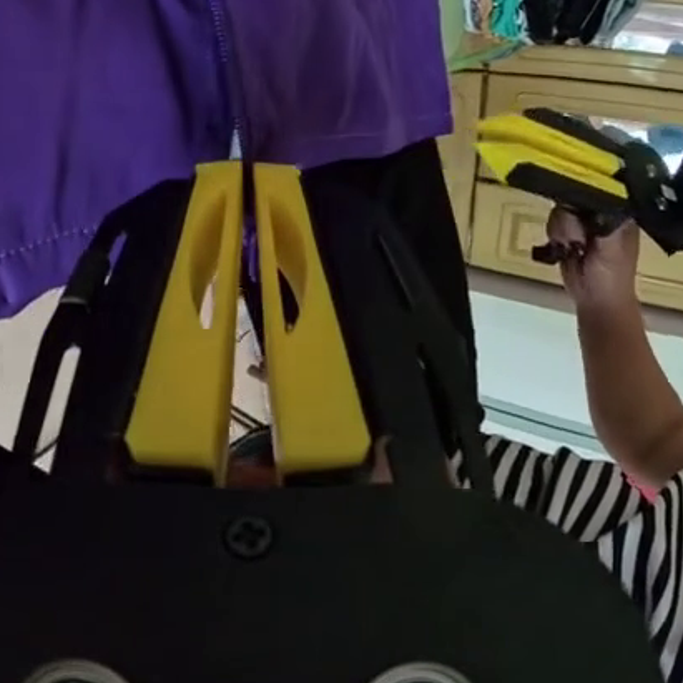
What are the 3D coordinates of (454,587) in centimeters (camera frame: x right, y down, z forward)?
(1.5, 3.1, 5.7)

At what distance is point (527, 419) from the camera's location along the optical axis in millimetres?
1946

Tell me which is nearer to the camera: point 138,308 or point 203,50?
point 138,308

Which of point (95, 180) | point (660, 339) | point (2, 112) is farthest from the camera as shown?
point (660, 339)

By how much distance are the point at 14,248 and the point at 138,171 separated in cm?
5.5

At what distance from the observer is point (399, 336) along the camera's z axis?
8.6 cm

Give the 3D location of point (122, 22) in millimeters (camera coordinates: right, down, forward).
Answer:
(-73, -105, 119)

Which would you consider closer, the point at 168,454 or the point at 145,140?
the point at 168,454

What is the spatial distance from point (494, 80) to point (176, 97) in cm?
143.6

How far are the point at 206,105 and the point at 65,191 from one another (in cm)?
7.1

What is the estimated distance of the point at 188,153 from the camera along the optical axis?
16.8cm

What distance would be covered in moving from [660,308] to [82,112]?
184.8 centimetres

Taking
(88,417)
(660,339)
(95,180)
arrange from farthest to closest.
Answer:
(660,339) > (95,180) > (88,417)

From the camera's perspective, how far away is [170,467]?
0.223 feet

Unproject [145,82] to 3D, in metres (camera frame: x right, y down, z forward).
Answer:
(-0.069, -0.090, 0.137)

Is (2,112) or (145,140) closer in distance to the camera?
(2,112)

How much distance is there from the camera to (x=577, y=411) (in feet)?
5.983

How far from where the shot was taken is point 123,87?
0.428ft

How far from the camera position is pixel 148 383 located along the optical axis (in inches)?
2.87

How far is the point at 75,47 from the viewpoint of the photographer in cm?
10.9

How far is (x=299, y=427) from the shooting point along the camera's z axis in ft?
0.243

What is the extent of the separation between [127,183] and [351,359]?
0.116m

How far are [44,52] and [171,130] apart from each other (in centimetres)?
6.1
